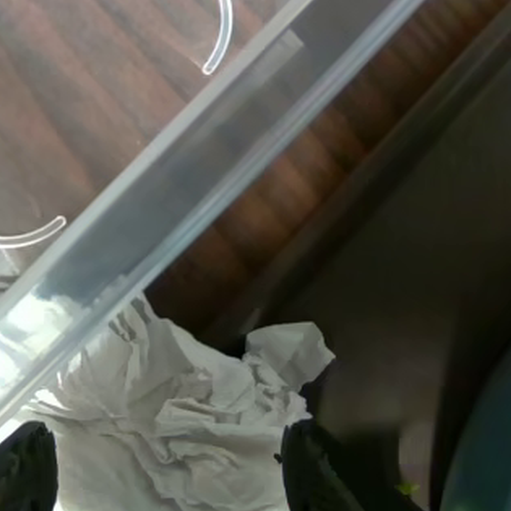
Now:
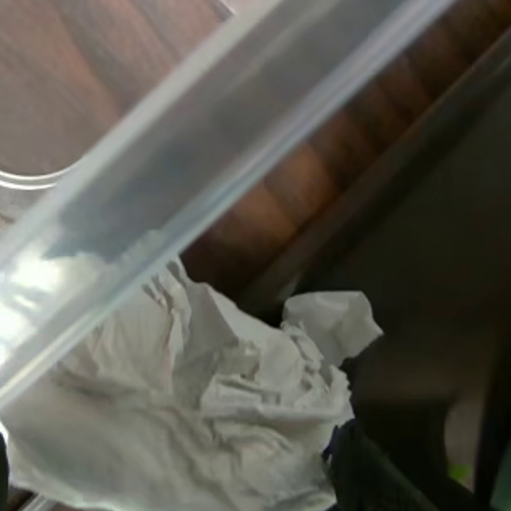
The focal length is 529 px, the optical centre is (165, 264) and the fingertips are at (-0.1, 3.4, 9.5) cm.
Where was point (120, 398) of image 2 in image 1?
[90, 424]
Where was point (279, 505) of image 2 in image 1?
out of view
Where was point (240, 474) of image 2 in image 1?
[192, 489]
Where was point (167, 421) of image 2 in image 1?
[131, 444]
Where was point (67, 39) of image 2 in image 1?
[38, 112]
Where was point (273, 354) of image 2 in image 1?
[226, 378]
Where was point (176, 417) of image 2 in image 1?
[138, 440]
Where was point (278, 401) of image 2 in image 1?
[231, 421]
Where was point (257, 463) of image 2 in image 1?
[206, 478]
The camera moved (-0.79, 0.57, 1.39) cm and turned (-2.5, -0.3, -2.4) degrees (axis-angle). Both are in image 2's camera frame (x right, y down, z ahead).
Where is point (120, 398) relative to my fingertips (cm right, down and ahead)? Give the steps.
Match in image 1: (90, 424)
Lens distortion: small
Without the rotation = (90, 424) rotated by (2.5, 0.3, 2.4) degrees = (88, 396)
Shift in x = 88 - 120 = -32 px
Pixels from centre = 88 - 165 = -77 px
Depth = (focal length * move right - pixels from centre * move ahead) / shift = (529 * (-0.79) - (-77) * 1.39) / (-32) = (-417.91 - (-107.03)) / (-32) = -310.88 / (-32) = 9.7 cm
Right of the camera = (x - centre x) * depth / focal length = (120 - 165) * 9.7 / 529 = -0.8 cm
Down from the camera = (y - centre y) * depth / focal length = (398 - 264) * 9.7 / 529 = 2.5 cm
From the fingertips = (right, down, depth) - fingertips = (-0.8, 2.5, 9.7) - (-0.1, 3.4, 9.5) = (-0.7, -0.9, 0.2) cm
Between the fingers? maybe
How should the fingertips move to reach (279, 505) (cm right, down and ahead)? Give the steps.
Match in image 1: out of view, so can't triangulate
Depth ~ 8.6 cm
Right of the camera = (x - centre x) * depth / focal length = (279 - 165) * 8.6 / 529 = 1.9 cm
Down from the camera = (y - centre y) * depth / focal length = (505 - 264) * 8.6 / 529 = 3.9 cm
From the fingertips = (right, down, depth) - fingertips = (1.9, 3.9, 8.6) - (-0.1, 3.4, 9.5) = (2.0, 0.5, -0.9) cm
Between the fingers? yes
